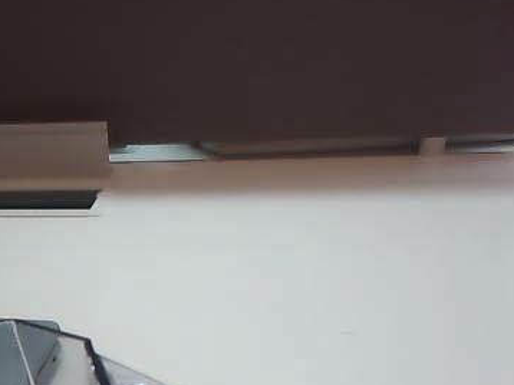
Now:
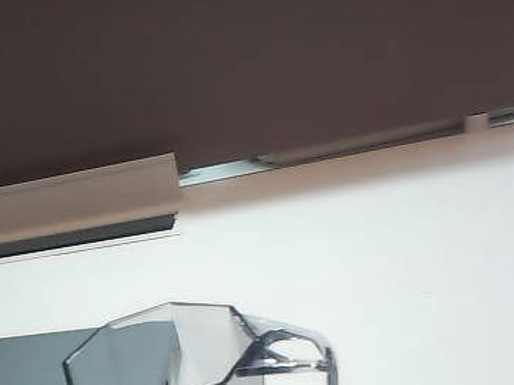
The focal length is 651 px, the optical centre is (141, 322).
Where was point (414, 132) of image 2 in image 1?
[367, 145]
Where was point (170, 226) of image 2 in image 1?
[89, 204]
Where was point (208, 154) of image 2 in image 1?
[146, 131]
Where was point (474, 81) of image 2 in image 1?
[438, 100]
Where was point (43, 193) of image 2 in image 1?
out of view
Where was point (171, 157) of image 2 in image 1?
[103, 126]
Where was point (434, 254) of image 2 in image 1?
[364, 288]
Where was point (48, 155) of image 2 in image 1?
out of view
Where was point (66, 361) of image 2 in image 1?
out of view
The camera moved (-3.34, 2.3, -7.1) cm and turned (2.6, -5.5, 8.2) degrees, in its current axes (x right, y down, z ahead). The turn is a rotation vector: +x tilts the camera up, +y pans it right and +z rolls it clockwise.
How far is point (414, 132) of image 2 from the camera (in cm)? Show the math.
Match in image 1: (367, 145)
Lens distortion: small
With the camera's turn undone = (367, 145) rotated by (-2.6, 5.5, -8.2) degrees = (409, 135)
Disparity in x = 409 - 414 = -5 px, too small to triangulate
Depth ≈ 70.8 cm
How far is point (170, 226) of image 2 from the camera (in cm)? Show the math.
Match in image 1: (89, 204)
Lens distortion: small
With the camera's turn undone = (89, 204) rotated by (-2.6, 5.5, -8.2) degrees = (138, 239)
Disparity in x = 138 - 170 = -32 px
Pixels from centre = 138 - 141 = -3 px
Depth = (focal length × move right - pixels from centre × move ahead) / disparity = (651 × (-3.34) - (-3) × (-7.1)) / (-32) = (-2174.34 - 21.3) / (-32) = -2195.64 / (-32) = 68.6 cm
